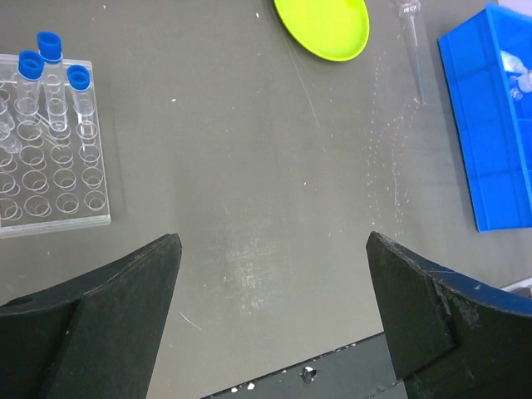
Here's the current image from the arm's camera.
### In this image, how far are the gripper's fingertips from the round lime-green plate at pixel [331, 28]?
Approximately 38.4cm.

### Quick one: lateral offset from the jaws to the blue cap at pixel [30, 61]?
15.1cm to the left, roughly.

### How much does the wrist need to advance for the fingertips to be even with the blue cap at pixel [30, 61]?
Approximately 11.1cm.

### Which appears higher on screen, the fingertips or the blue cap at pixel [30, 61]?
The blue cap at pixel [30, 61] is higher in the picture.

